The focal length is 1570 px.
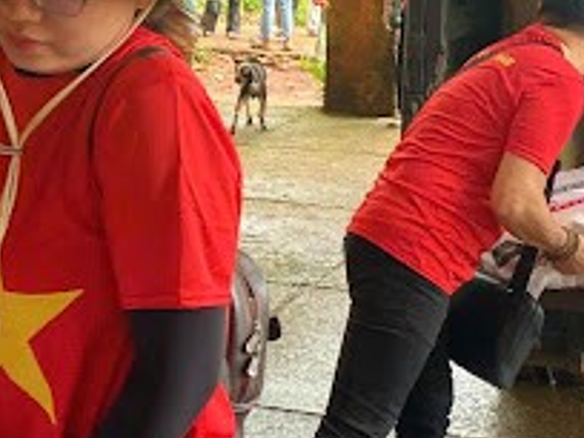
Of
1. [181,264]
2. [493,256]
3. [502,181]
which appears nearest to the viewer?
[181,264]

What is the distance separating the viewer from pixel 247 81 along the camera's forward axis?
41.4ft

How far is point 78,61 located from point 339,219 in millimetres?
7492

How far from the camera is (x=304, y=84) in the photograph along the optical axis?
1680 centimetres

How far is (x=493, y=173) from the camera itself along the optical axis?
372cm

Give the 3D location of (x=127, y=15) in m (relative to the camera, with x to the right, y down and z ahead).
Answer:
(-0.20, -0.25, 1.93)

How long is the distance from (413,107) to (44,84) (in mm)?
3663

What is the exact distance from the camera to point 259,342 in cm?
255

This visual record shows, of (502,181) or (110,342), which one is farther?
(502,181)

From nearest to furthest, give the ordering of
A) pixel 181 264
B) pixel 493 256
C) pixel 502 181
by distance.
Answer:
pixel 181 264, pixel 502 181, pixel 493 256

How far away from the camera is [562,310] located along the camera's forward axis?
5.31 metres

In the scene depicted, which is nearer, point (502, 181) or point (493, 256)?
point (502, 181)

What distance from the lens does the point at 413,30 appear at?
18.1ft

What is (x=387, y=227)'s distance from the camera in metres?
3.75

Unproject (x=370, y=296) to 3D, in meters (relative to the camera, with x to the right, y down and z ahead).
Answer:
(0.19, 0.18, 3.75)

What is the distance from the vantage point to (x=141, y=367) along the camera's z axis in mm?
1812

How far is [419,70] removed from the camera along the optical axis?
5.45 m

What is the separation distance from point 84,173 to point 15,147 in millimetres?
106

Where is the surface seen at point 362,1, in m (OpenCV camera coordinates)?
(0.56, -1.74, 12.63)

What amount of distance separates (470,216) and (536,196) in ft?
0.68

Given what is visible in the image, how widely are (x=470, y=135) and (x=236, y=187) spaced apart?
188 cm

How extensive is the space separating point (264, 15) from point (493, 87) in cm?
1730
